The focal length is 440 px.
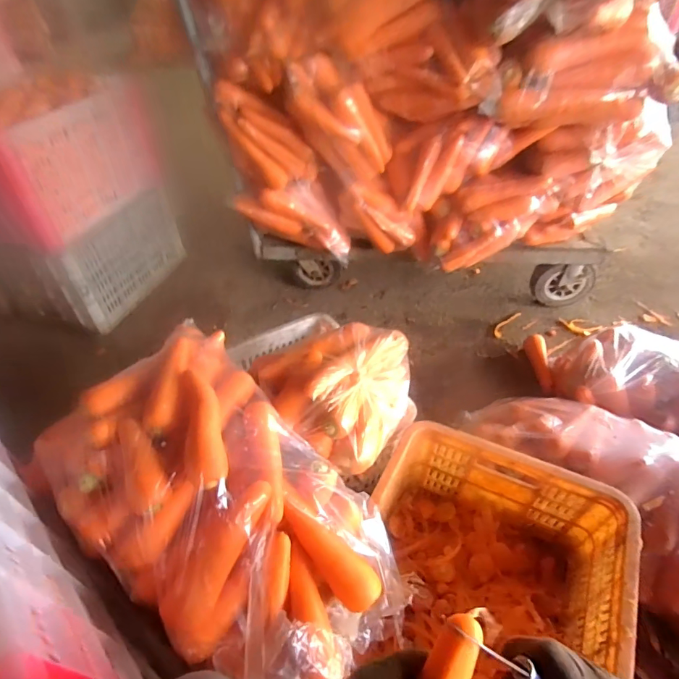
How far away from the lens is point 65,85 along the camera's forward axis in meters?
1.299

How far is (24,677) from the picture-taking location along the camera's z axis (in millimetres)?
243

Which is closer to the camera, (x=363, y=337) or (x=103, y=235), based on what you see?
(x=363, y=337)

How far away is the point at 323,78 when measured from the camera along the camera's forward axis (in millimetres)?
990

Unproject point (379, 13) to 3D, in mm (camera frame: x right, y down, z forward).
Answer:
(74, -614, 926)

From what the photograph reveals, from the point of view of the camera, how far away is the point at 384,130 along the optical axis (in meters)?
1.090

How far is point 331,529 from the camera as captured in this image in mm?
510

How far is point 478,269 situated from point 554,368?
0.524 meters

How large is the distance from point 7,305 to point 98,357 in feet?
1.285

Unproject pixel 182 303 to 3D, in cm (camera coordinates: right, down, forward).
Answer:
(-56.6, -11.5, 157.9)

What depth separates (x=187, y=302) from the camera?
1.580 meters

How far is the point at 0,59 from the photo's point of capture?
1429 mm

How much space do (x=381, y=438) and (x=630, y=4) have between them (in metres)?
0.869

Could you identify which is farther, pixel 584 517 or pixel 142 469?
pixel 584 517

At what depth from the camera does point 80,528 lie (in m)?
0.503

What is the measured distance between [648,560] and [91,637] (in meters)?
0.875

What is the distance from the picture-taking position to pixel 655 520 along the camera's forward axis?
29.20 inches

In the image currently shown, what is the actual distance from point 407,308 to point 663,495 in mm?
891

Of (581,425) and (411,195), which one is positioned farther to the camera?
(411,195)

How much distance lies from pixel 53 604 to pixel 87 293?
1.078 meters

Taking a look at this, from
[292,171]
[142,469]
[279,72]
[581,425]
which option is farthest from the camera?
[292,171]

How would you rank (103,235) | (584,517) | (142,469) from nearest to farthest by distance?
(142,469), (584,517), (103,235)

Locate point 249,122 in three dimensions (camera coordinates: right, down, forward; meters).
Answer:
(-0.214, -0.494, 1.086)
